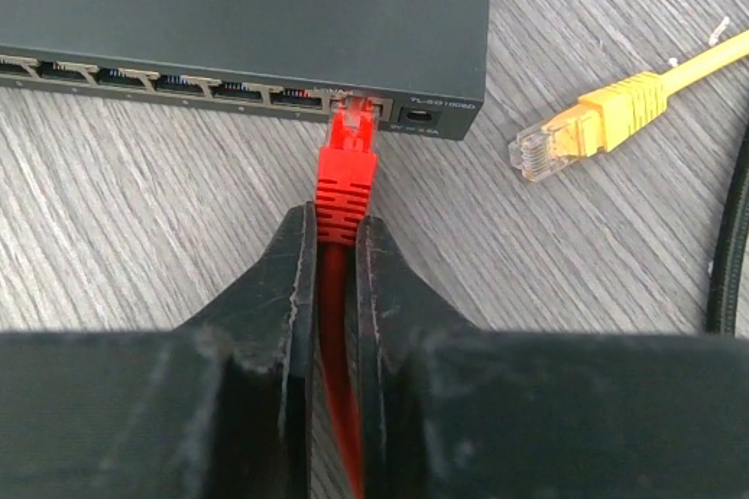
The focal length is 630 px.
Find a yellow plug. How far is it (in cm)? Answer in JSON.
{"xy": [615, 112], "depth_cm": 15.2}
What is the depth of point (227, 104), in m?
0.157
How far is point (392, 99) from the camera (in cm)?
14.3
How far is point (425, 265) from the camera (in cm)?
15.2
